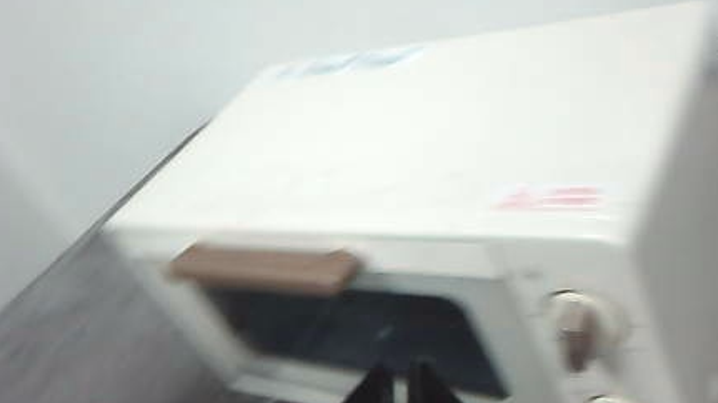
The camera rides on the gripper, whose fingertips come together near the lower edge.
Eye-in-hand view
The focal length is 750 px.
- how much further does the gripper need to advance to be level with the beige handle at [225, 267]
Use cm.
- 28.6 cm.
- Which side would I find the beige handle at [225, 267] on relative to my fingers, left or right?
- Left.
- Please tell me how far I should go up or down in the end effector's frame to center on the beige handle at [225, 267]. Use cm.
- Down 11.7 cm.
